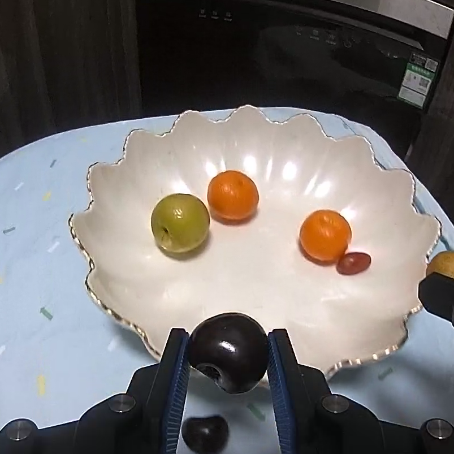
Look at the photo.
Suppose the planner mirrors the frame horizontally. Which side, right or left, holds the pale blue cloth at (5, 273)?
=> right
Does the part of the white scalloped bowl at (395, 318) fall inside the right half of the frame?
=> yes
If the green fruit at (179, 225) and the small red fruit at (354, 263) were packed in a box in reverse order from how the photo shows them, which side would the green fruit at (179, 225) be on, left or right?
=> right
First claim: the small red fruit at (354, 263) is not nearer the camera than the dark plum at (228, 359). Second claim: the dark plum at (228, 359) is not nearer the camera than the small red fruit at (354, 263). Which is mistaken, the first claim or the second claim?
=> the second claim
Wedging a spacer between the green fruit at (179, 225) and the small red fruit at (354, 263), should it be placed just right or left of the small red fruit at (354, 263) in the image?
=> left
